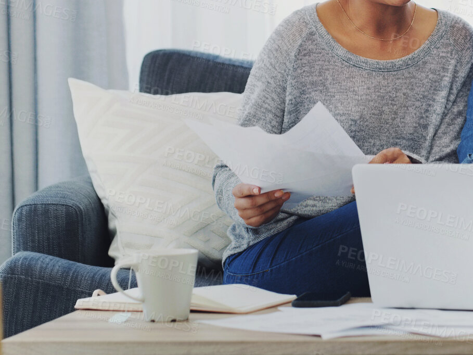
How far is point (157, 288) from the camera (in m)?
2.09
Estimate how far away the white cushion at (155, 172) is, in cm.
271.2
